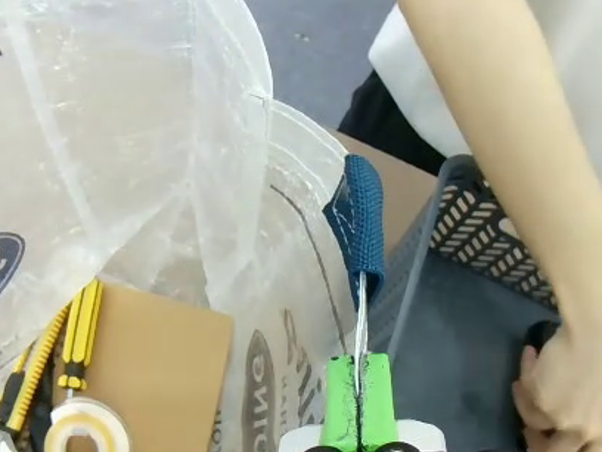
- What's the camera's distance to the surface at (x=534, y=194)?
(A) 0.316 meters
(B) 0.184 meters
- (A)
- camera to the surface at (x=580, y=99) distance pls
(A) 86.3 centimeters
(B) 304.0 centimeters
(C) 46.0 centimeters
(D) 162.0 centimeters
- (C)
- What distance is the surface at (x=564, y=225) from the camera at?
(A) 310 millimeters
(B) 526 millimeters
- (A)
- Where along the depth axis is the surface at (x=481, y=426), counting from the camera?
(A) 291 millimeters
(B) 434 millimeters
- (B)
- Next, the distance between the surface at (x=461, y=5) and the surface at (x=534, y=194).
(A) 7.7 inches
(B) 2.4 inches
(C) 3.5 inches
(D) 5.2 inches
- (D)
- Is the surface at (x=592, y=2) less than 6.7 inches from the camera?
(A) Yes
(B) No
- (B)
